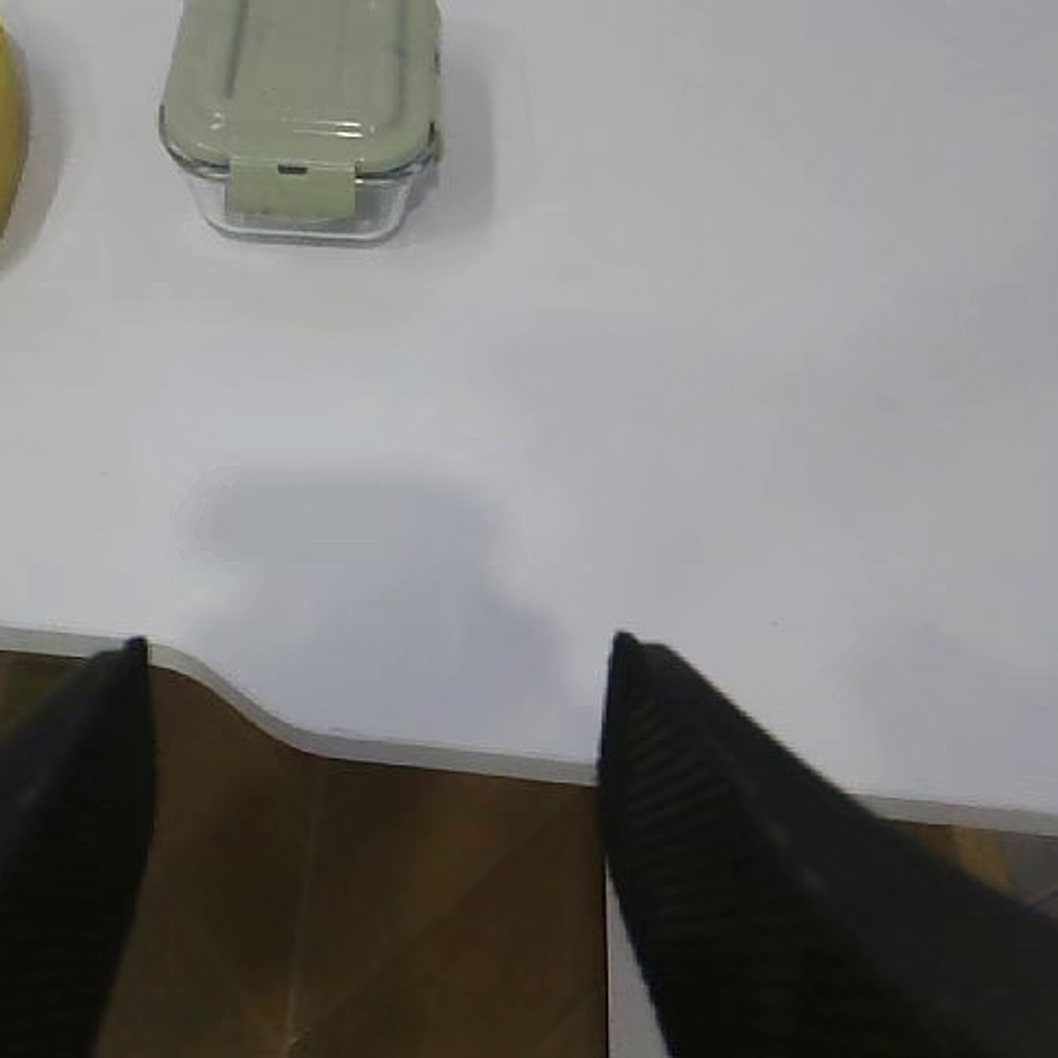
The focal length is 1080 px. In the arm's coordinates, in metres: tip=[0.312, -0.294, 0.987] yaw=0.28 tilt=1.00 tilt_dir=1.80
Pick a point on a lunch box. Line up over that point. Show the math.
Lunch box: at (305, 111)
Where the gripper would land: (307, 991)
Offset right in the picture ~ -0.008 m
Offset up in the picture ~ 0.278 m
Picture right, in the arm's axes = (cos(yaw), sin(yaw)) = (cos(0.28), sin(0.28)) = (0.961, 0.276)
Picture up, in the arm's axes = (-sin(yaw), cos(yaw)) = (-0.276, 0.961)
Move = offset right * picture right + offset up * picture up = -0.008 * (0.961, 0.276) + 0.278 * (-0.276, 0.961) = (-0.084, 0.265) m
New position = tip + move = (0.312, -0.294) + (-0.084, 0.265) = (0.228, -0.029) m
Distance to move = sqrt((-0.084)**2 + 0.265**2) = 0.278 m
Lined up before moving (within 0.02 m)? 0.278 >= 0.02, so no
